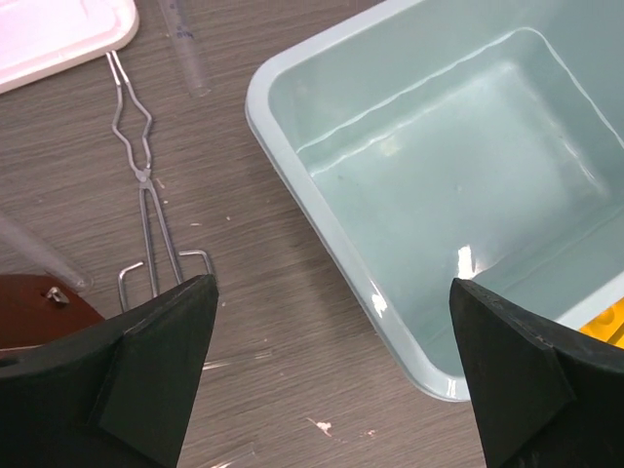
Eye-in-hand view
Operator question: is the pale teal tub located at (507,140) on the right of the gripper?

yes

Going 0.3 m along the direction the fingers point: short of the pale teal tub located at (507,140) still?

no

